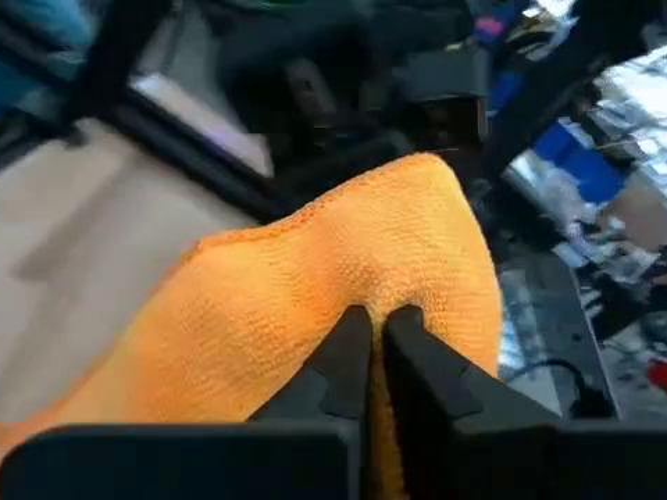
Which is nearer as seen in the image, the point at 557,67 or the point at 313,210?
the point at 313,210

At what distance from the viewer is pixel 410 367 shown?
0.07m

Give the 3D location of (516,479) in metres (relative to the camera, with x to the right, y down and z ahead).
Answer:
(0.017, 0.022, 0.042)

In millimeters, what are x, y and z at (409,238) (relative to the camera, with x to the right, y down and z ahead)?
(18, -3, 106)

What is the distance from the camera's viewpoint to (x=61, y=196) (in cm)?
33.6

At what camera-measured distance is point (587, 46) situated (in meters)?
0.39

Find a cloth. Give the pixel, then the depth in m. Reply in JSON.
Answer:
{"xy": [336, 300], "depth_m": 0.105}

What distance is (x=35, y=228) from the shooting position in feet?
0.99

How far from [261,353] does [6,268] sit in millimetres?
245

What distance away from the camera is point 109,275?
0.31m

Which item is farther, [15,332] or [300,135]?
[15,332]

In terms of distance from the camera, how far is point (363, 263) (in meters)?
0.10

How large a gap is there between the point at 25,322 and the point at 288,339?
22.4 cm

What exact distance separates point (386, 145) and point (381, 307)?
0.11 m

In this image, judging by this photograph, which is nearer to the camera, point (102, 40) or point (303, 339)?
point (303, 339)

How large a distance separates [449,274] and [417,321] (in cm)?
1.6

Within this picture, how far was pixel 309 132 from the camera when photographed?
0.624 ft

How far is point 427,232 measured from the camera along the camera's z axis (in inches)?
4.18
